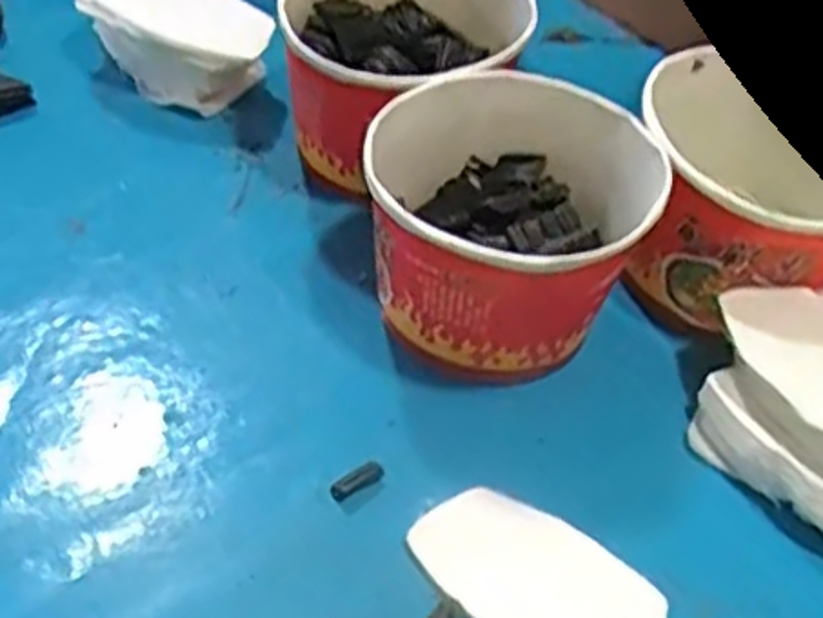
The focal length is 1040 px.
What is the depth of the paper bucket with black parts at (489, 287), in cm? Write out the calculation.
Opposite edges: (513, 70), (513, 382)
Actual span ≈ 13.4 cm
Span in the image = 382 - 70 = 312 px
Distance = focal length · actual span / span in the image = 1040 · 13.4 / 312 = 44.7 cm
